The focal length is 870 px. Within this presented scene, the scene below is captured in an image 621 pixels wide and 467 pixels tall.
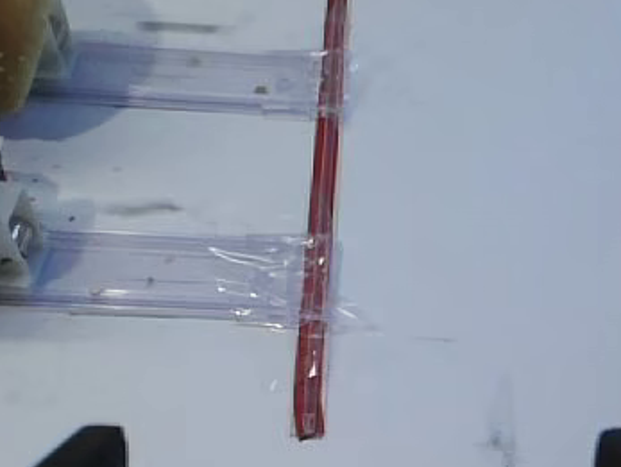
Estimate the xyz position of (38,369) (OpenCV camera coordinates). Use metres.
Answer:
(-0.100, 0.050, 0.328)

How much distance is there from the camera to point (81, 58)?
0.42m

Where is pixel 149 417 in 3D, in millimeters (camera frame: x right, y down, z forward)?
(-58, 66, 317)

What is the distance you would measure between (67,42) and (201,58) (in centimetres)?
6.0

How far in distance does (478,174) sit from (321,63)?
0.319 feet

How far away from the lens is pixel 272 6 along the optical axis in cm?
44.6

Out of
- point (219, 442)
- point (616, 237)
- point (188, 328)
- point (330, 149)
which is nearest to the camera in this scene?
point (219, 442)

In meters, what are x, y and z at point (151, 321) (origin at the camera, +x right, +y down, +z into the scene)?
(-0.061, 0.034, 0.340)

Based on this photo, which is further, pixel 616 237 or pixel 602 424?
pixel 616 237

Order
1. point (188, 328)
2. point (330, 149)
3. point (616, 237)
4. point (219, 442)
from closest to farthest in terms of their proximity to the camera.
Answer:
point (219, 442), point (188, 328), point (616, 237), point (330, 149)

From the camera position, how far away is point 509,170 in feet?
1.26

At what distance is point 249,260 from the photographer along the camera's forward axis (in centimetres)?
35.6

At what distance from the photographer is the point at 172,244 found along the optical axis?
14.19 inches

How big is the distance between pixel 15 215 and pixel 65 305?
4.4 centimetres

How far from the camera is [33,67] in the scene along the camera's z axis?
35.2cm

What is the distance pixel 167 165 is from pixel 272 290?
0.262 ft

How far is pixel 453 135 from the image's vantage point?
39.6cm

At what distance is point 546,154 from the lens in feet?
1.27

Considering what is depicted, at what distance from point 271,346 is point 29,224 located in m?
0.10

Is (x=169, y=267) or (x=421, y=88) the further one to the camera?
(x=421, y=88)

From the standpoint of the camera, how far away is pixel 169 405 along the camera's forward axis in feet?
1.05

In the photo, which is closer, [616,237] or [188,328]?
[188,328]

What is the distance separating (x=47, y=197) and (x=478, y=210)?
18.2cm
